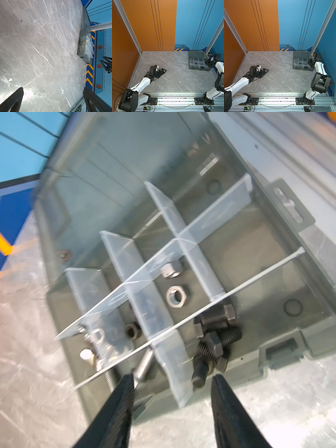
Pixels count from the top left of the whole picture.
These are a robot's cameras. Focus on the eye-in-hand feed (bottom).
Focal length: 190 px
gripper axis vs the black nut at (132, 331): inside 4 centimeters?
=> Nope.
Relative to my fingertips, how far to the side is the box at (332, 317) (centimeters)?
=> 13.9 centimeters to the right to line up with the box at (332, 317).
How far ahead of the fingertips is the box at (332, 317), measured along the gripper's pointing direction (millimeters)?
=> Roughly 67 millimeters.
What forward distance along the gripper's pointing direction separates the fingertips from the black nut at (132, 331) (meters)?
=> 0.139 meters in the pointing direction.
